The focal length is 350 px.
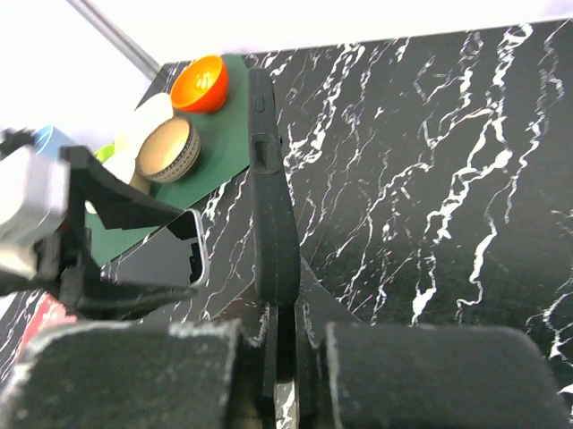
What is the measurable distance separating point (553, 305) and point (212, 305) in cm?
34.8

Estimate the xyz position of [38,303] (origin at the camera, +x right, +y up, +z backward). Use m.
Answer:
(-0.459, -0.155, -0.632)

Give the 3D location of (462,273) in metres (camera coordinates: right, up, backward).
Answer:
(0.156, -0.050, -0.315)

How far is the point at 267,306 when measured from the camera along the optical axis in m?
0.09

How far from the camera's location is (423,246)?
1.127 feet

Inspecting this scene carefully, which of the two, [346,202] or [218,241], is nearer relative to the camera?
[346,202]

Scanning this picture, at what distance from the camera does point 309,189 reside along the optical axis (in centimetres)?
44.3

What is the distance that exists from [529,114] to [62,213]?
412mm

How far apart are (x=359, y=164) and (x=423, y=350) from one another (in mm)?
406

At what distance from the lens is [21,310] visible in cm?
64.8

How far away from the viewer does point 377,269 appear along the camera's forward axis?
0.35m

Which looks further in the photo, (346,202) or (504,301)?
(346,202)

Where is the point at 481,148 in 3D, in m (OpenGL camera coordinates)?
(0.197, 0.072, -0.359)

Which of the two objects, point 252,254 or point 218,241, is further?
point 218,241

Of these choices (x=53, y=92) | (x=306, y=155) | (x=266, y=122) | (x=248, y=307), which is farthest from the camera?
(x=53, y=92)

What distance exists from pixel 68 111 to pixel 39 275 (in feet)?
2.16

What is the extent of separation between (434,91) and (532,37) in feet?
0.37

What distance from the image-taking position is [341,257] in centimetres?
38.0

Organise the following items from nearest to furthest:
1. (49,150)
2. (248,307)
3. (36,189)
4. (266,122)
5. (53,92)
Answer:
(248,307) → (266,122) → (36,189) → (49,150) → (53,92)

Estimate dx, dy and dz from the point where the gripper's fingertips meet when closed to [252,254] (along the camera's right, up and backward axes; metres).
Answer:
(-0.046, -0.026, -0.292)

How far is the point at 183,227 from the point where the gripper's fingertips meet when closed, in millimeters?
210

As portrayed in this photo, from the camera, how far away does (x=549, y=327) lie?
268mm

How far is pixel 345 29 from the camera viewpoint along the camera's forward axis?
51.9 cm

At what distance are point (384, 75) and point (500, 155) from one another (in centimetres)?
19.7

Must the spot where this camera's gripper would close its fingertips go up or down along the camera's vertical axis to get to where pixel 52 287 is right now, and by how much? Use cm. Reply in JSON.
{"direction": "down", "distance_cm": 2.6}

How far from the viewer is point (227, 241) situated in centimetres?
47.2

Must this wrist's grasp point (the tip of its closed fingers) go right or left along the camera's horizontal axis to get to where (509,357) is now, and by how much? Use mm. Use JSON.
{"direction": "right", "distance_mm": 22}
